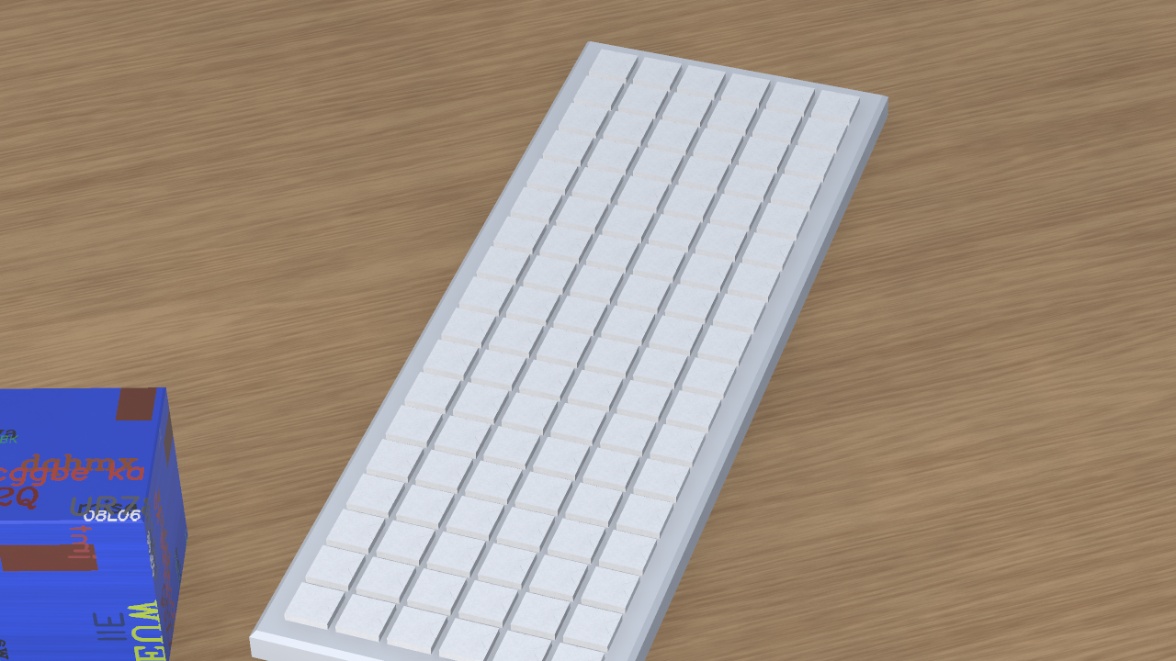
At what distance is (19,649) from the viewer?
1.153 meters

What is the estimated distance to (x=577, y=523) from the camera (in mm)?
1185

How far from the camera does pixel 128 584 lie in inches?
44.53

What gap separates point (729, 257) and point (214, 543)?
232 millimetres

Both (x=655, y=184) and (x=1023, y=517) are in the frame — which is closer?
(x=1023, y=517)

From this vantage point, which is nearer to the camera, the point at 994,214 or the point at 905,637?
the point at 905,637

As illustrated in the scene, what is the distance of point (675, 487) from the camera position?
3.930ft

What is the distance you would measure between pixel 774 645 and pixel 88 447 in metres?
0.245

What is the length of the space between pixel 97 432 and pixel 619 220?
0.842ft

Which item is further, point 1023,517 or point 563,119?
point 563,119

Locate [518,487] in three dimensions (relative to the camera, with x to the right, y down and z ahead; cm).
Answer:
(-2.5, 5.6, 120.4)

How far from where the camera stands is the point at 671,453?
3.972ft

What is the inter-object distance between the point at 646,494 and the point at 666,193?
0.171 m

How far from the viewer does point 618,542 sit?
1.178 m

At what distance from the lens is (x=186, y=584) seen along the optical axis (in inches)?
46.91

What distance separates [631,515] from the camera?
118.8 cm

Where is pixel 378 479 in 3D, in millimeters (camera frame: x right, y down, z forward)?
(-75, 54, 1205)
